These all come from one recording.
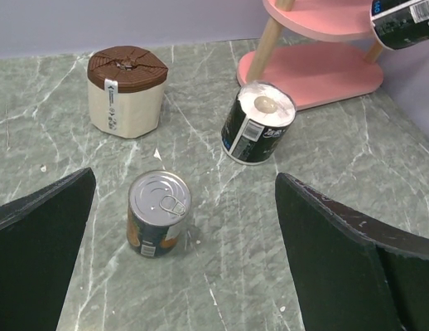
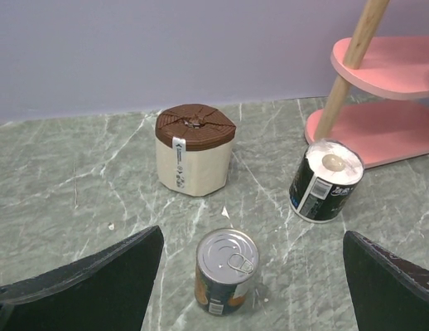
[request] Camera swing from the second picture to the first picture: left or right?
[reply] right
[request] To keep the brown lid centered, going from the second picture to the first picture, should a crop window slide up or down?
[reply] up
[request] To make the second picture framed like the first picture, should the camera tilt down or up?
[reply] down
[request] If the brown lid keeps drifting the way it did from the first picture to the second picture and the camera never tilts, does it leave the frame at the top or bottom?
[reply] bottom
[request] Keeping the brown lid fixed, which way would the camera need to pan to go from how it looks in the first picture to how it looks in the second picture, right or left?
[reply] left
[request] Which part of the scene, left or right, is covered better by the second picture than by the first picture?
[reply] left
